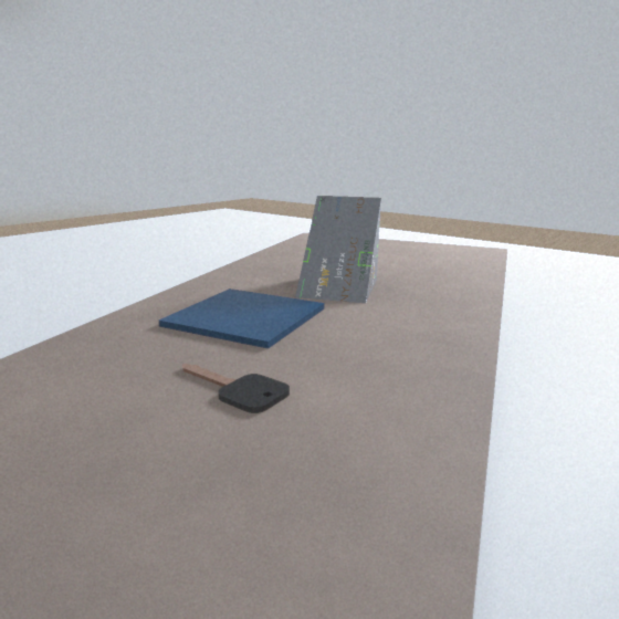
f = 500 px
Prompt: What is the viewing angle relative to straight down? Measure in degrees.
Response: 71

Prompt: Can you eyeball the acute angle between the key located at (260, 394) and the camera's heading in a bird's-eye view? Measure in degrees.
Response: 55

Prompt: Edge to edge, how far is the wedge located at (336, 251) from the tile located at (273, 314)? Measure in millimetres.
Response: 14

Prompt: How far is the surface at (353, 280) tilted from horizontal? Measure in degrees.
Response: 46

